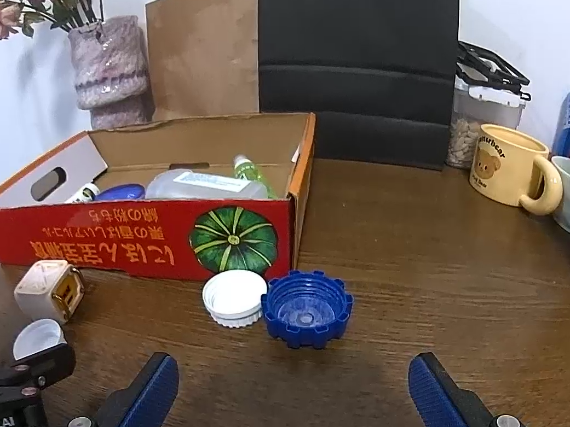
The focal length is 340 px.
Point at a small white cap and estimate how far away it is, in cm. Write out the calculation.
Position in the image: (230, 295)
Opposite edges: (202, 298), (260, 298)
Size in pixels = 260 − 202 = 58 px
Actual size ≈ 3.7 cm
Depth = focal length × actual size / size in pixels = 340 × 3.7 / 58 = 21.7 cm
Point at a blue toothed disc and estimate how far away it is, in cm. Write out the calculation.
Position in the image: (306, 307)
Opposite edges: (262, 308), (350, 310)
Size in pixels = √((350 − 262)² + (310 − 308)²) = 88 px
Actual size ≈ 5.0 cm
Depth = focal length × actual size / size in pixels = 340 × 5.0 / 88 = 19.3 cm
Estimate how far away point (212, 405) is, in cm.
16.0
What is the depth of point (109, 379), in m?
0.169
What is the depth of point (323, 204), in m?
0.329
